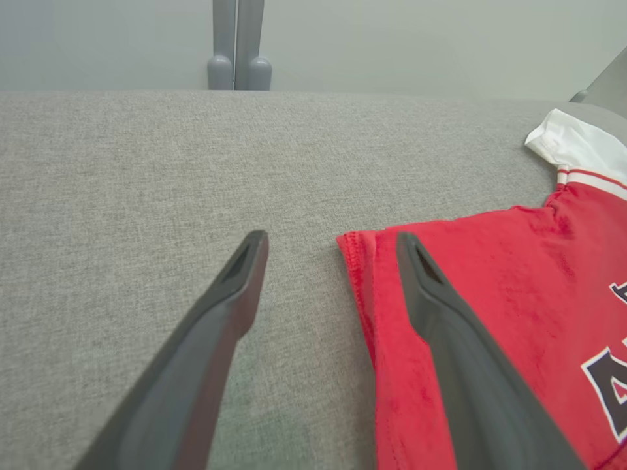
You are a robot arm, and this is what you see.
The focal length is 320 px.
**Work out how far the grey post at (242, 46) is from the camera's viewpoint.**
50.5 cm.

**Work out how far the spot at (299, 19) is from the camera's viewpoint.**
49.4 cm.

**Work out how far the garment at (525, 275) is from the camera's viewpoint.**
19.6 cm.

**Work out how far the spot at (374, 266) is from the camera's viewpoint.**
16.7 cm.

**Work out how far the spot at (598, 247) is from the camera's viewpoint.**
22.9 cm.

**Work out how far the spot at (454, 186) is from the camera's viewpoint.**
24.5 cm.

